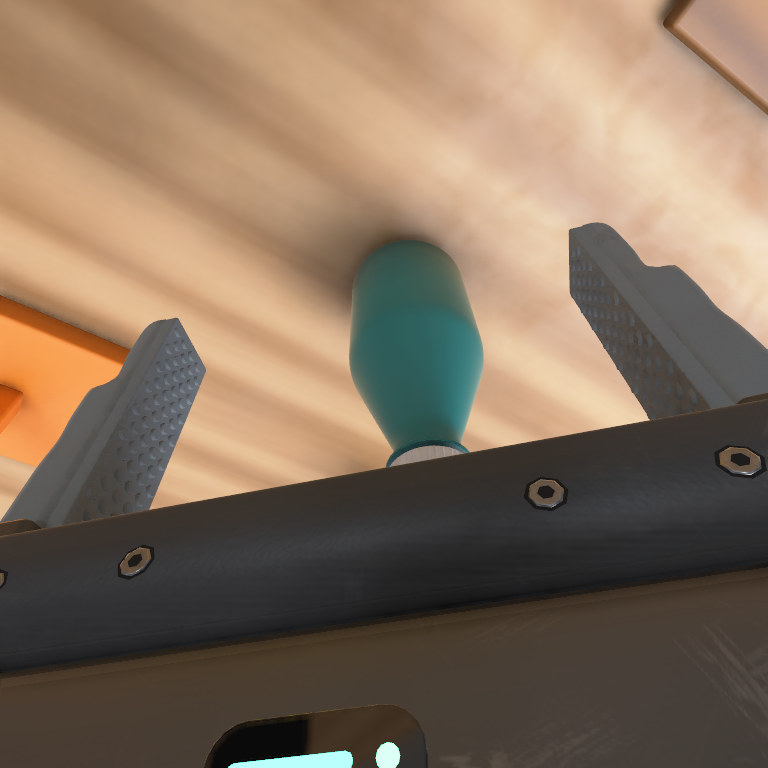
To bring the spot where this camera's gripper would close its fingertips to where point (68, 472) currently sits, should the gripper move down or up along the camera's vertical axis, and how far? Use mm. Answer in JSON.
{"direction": "down", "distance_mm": 40}

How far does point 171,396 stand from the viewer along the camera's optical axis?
0.458 ft

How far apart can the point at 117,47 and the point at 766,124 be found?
0.851 feet

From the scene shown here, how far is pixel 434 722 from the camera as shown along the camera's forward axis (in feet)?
0.14

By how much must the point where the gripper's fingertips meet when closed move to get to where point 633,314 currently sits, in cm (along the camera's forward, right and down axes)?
(-4.6, 5.3, 0.9)

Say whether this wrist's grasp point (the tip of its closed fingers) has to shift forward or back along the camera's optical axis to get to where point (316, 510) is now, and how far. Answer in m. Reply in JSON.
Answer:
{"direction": "back", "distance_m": 0.086}

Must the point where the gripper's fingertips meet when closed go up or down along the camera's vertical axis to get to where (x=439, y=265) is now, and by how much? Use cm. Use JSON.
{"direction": "up", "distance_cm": 2.8}

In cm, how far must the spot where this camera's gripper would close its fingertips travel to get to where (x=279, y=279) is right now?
11.8

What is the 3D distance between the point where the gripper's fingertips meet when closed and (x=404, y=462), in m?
0.05

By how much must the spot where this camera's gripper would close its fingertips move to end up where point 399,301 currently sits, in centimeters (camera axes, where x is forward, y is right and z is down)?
(4.5, 0.9, -0.8)

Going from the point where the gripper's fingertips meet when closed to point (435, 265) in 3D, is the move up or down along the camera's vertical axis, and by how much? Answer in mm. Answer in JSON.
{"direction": "up", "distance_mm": 28}

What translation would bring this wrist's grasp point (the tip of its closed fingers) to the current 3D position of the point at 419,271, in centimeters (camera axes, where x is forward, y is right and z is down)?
(6.3, 1.8, -2.3)

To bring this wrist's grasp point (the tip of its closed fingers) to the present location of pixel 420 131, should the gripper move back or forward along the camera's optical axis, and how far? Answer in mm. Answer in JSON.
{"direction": "forward", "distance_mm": 65}

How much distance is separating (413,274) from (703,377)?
0.458ft

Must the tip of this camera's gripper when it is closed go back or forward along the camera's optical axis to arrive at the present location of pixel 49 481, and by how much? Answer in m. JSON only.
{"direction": "back", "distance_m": 0.048}

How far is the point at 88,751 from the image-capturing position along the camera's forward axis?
48 millimetres

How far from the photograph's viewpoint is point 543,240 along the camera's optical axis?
0.25 metres

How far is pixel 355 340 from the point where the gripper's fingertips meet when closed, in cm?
5.2

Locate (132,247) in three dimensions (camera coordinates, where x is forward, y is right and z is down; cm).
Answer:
(24.4, -11.7, -6.3)
